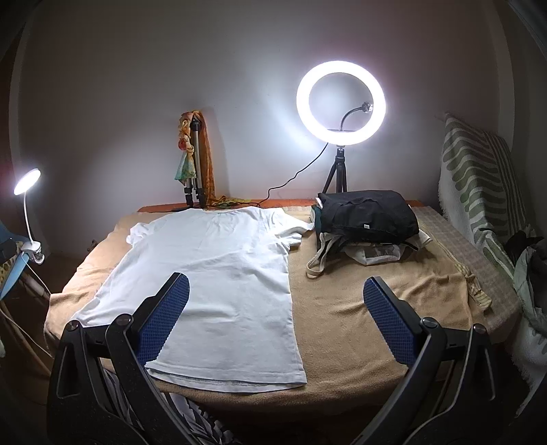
how far behind the spot at (x=431, y=266), depth-wise, is the spot at (x=322, y=170), in inches? My estimate is 15.0 inches.
Compute the norm of the vector from the spot at (x=322, y=170) to the spot at (x=242, y=241). Answer in inches. Roughly 17.0 inches in a straight line.
How far away from the viewer does the spot at (x=332, y=279) sit, in inches? The spot at (x=332, y=279) sits about 15.0 inches away.
Which is the far one, the spot at (x=223, y=131) or the spot at (x=305, y=238)? My answer is the spot at (x=223, y=131).
What's the as-the-crow-flies distance from the spot at (x=305, y=238) to the spot at (x=216, y=63), in inches? I get 25.1 inches.
Let me know whether the spot at (x=216, y=63) is farther from the camera than 40 inches. no
Find the distance between the spot at (x=242, y=241) and the camera. Answer in inches. Its depth is about 19.3 inches.
how far is it the spot at (x=332, y=279) to the spot at (x=223, y=131)
Answer in inches. roughly 22.7 inches
